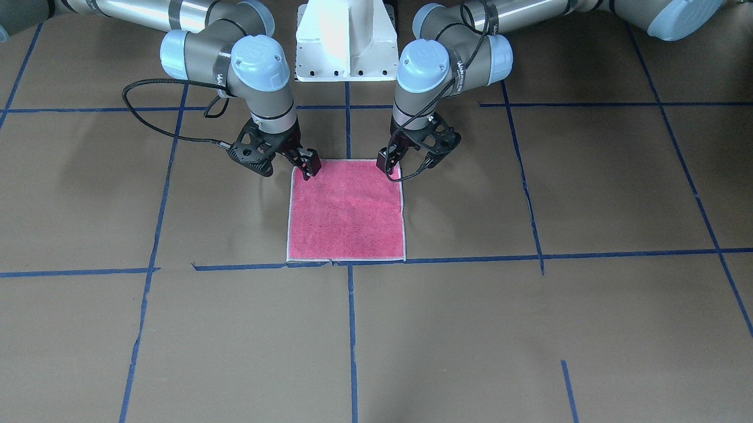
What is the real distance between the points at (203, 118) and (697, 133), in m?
1.206
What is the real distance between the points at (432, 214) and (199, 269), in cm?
49.4
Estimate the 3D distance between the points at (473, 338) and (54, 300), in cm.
80.6
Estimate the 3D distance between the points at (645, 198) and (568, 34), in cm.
51.4
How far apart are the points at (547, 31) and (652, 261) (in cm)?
67.2
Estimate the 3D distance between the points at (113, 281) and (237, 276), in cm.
23.9
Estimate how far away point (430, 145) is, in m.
0.743
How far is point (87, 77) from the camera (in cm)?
99.6
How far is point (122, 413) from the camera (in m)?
0.706
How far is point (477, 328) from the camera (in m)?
0.790
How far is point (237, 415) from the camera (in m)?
0.713
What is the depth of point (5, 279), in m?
0.787
